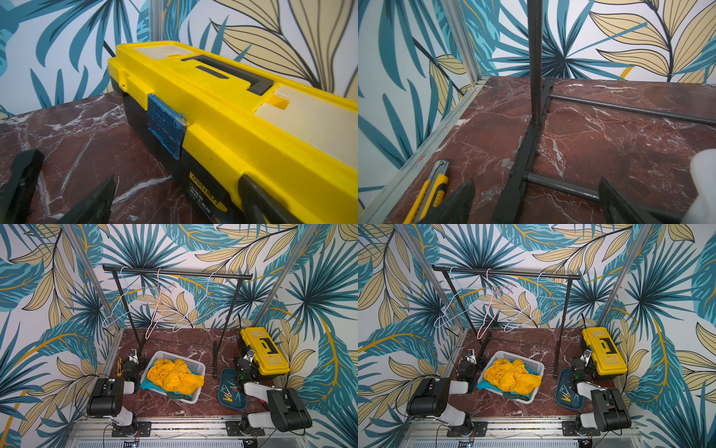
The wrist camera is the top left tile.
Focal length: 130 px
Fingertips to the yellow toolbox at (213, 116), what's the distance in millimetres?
54 mm
